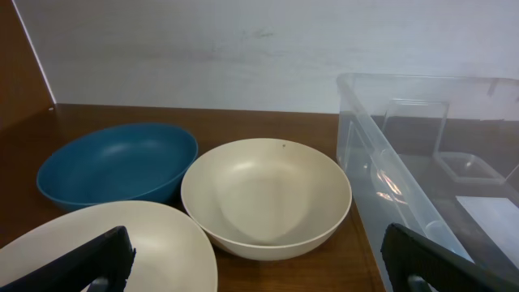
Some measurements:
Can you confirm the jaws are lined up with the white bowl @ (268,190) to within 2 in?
Nope
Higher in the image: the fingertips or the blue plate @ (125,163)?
The blue plate @ (125,163)
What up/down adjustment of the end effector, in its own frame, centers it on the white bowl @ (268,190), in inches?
5.8 in down
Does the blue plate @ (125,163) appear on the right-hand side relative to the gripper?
Nope
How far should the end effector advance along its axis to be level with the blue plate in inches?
11.8 in
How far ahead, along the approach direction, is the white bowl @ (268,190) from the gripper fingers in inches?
9.3 in
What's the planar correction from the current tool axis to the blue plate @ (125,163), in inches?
8.7 in left, 5.5 in down
